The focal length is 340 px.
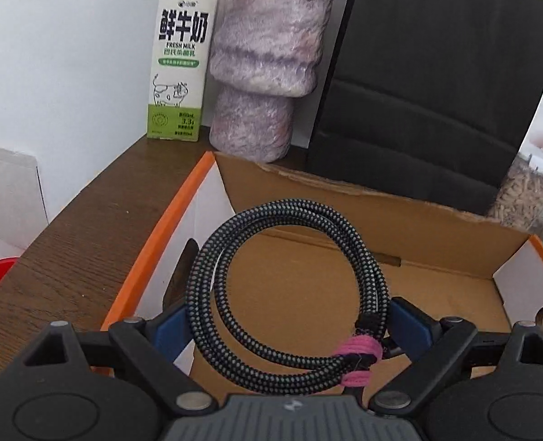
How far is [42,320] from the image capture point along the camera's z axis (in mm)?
192

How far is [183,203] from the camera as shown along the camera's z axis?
20.9cm

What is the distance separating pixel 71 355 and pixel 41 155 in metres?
0.725

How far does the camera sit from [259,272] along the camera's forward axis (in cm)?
27.0

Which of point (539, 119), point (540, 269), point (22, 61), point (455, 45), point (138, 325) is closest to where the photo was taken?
point (138, 325)

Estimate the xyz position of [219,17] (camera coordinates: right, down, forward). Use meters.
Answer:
(-0.066, -0.244, 0.353)

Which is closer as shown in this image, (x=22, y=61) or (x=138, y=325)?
(x=138, y=325)

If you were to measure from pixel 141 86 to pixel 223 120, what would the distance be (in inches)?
7.95

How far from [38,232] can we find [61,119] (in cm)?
36.2

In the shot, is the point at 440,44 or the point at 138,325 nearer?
the point at 138,325

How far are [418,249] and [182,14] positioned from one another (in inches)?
14.47

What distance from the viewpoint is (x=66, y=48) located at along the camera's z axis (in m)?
0.467

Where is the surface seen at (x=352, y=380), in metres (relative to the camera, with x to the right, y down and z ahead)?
(0.029, 0.060, 0.113)

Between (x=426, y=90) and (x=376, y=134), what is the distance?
8.1 cm

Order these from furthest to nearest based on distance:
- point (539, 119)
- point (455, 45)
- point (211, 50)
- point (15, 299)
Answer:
point (539, 119) > point (211, 50) > point (455, 45) > point (15, 299)

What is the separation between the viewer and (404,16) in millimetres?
295

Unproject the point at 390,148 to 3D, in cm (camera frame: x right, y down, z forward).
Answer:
(13.9, -8.6, 37.7)

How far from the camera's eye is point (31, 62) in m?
0.488

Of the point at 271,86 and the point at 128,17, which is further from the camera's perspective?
the point at 128,17

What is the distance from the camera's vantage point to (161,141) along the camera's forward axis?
1.401 ft

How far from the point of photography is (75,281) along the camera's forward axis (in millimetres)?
227

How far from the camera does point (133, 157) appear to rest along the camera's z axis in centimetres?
38.4

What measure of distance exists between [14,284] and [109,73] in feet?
1.363
